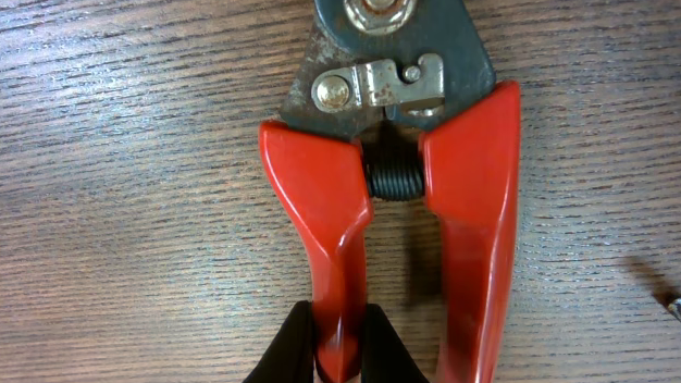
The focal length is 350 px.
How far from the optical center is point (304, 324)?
3.04 inches

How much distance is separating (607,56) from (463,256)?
0.051 metres

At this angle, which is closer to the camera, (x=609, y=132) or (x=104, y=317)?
(x=609, y=132)

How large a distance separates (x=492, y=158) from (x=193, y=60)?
0.218 ft

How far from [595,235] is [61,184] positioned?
13.9 centimetres

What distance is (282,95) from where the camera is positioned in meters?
0.080

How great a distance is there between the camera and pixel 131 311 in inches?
4.22

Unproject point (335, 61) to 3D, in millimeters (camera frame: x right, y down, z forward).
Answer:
(-1, -24, 66)

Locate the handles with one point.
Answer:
[470,212]

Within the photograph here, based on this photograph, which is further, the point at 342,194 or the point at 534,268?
the point at 534,268

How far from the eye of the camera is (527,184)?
0.085 m

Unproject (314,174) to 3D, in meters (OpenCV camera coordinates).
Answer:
(-0.005, -0.003, 0.070)

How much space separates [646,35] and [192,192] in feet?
0.350

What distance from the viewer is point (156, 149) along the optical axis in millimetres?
86

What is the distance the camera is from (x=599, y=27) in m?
0.071

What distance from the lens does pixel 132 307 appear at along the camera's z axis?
10.7 centimetres

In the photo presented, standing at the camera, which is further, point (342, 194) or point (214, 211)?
point (214, 211)

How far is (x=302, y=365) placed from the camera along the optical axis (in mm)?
66
